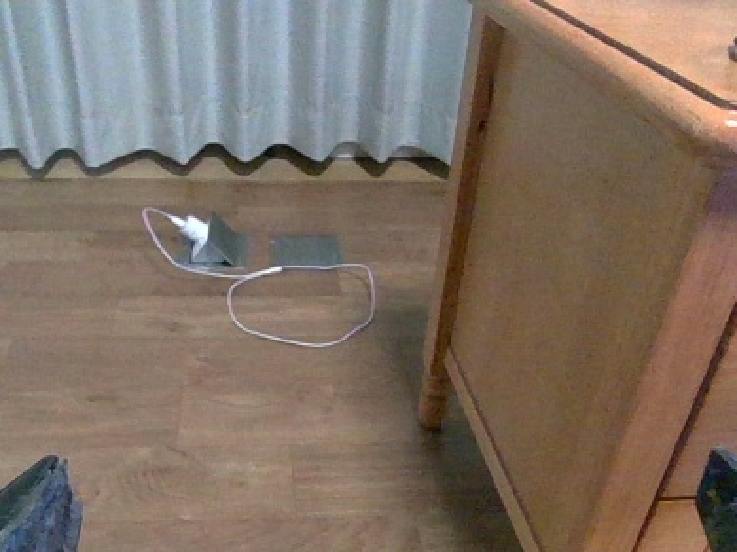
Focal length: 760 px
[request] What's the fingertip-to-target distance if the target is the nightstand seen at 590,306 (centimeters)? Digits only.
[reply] 42
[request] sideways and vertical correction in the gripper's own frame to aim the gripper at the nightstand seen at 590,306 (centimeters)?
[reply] right 17 and down 15
